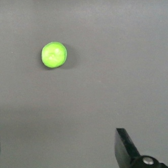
A gripper closing on the apple @ (53, 55) needs an opening of about 7.4 centimeters.
The distance between the camera and the apple @ (53, 55) comes out to 54.7 centimeters.
